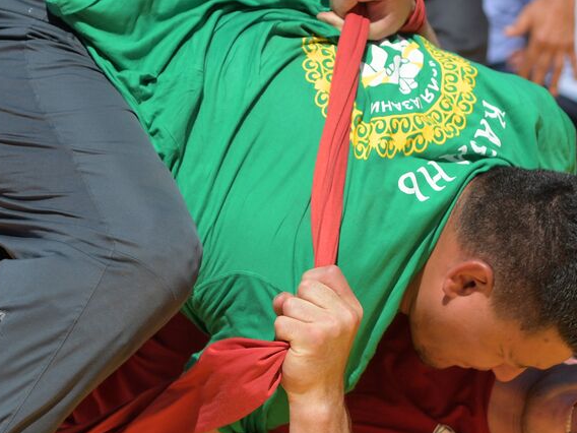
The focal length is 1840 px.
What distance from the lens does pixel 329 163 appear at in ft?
9.29

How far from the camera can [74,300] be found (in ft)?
8.63

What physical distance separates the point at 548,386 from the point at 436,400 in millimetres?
194

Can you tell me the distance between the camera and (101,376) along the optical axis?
267cm

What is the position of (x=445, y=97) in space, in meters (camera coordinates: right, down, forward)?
(0.26, -0.20, 3.07)

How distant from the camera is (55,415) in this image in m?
2.65

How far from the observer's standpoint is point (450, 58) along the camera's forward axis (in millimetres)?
3188

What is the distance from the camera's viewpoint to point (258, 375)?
2769 mm

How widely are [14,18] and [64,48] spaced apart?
3.6 inches

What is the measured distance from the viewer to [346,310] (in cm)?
275

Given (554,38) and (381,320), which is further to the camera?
(554,38)

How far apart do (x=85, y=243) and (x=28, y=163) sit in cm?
17

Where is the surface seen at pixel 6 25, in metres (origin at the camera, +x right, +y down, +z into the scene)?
(-0.44, -0.30, 2.89)

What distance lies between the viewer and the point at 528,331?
2.83m

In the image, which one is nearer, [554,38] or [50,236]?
[50,236]

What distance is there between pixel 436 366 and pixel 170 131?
1.93ft

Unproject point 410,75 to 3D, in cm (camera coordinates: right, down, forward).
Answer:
(20, -23, 307)

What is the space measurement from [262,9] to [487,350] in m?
0.70

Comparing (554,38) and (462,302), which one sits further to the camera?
(554,38)

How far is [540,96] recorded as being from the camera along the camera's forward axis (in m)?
3.29

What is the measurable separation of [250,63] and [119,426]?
624 mm
